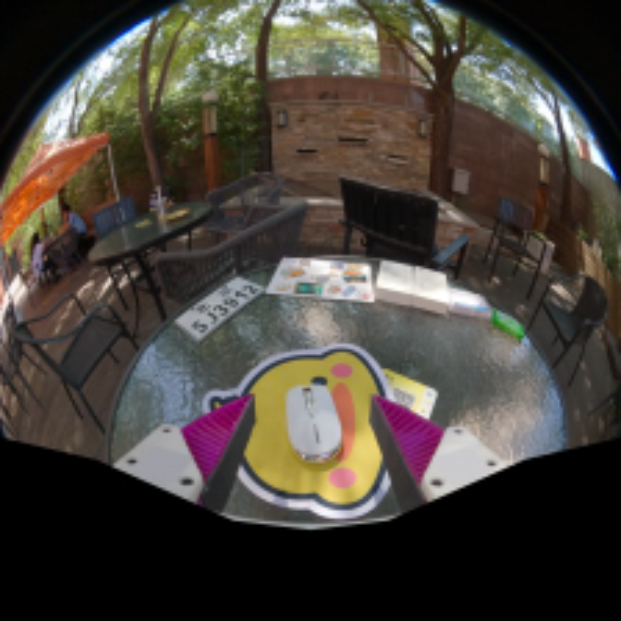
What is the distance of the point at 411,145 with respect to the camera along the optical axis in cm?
294.5

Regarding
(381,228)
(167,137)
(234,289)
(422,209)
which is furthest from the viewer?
(167,137)

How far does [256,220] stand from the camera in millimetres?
1165

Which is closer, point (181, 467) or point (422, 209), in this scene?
point (181, 467)

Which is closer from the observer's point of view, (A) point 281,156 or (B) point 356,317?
(B) point 356,317

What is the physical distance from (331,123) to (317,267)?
12.183 feet

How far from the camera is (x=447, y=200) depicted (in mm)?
3412

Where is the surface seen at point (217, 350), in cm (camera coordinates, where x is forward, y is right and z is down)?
(35.2, -14.4, 6.3)

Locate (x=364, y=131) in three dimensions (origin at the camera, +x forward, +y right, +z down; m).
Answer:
(2.954, 0.838, -2.779)

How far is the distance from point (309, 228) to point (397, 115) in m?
2.663

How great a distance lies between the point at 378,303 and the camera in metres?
0.448

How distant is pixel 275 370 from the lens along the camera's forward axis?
1.068 ft

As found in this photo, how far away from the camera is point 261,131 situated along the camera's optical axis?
2947mm

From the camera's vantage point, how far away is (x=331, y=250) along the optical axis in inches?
89.32

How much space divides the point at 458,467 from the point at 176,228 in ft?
3.689

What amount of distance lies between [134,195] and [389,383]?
5.077 meters

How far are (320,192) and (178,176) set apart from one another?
2.589 m

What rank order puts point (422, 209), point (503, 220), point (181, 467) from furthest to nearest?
point (503, 220) > point (422, 209) > point (181, 467)

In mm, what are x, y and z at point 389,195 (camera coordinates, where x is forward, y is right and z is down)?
(824, 302, -439)

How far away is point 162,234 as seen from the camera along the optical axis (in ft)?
2.805

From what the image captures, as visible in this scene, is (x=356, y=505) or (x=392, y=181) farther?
(x=392, y=181)

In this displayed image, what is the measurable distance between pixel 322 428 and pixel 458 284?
473 mm

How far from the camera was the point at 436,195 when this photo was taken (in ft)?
9.636
